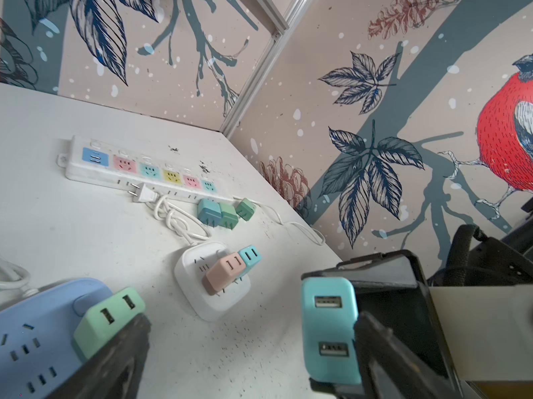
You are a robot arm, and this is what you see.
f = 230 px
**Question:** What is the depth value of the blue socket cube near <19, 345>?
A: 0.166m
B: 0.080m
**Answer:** A

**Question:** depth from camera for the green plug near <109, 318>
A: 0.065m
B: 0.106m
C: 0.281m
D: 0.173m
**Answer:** D

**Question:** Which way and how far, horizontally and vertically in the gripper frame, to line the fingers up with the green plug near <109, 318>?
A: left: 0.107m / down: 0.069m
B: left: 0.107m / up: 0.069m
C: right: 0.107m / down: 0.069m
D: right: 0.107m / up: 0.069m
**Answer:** A

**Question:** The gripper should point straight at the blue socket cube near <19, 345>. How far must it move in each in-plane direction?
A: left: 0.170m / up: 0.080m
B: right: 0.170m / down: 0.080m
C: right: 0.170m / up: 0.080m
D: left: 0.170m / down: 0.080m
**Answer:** D

